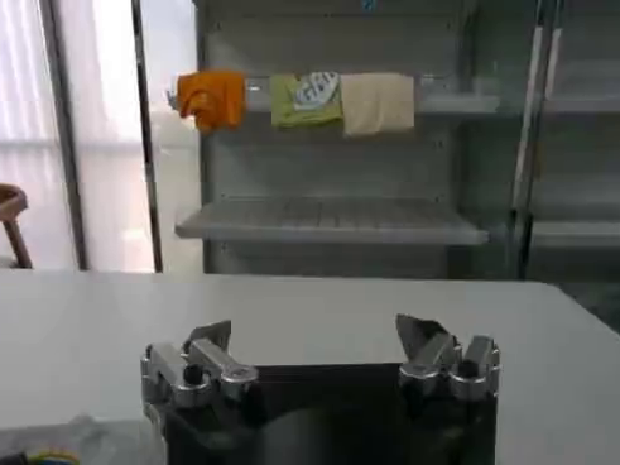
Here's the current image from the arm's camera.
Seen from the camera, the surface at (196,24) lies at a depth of 1.46 m.
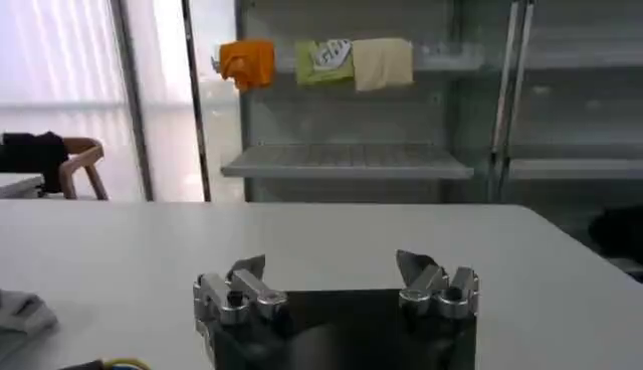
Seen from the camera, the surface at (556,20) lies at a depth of 1.32 m.
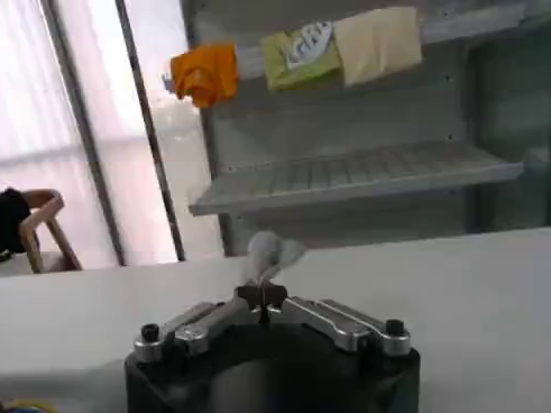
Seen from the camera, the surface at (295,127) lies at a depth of 1.37 m.
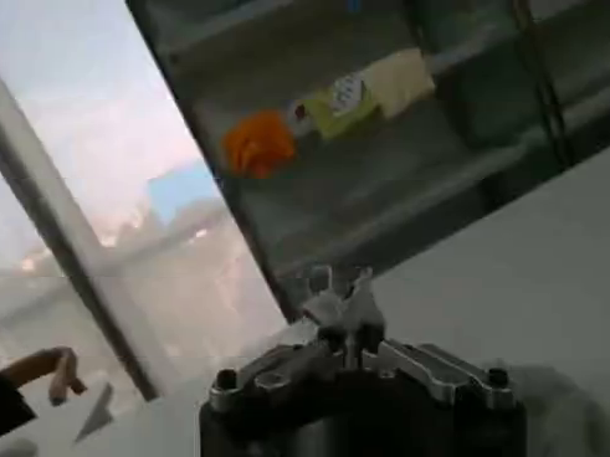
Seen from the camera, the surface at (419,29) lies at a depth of 1.54 m.
